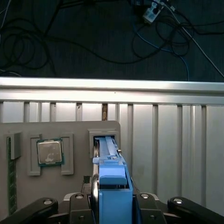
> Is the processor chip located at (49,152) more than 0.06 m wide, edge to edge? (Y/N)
N
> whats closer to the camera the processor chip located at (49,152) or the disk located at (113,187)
disk
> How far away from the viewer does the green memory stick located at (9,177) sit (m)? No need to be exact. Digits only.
0.25
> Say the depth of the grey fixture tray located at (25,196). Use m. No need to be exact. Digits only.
0.27
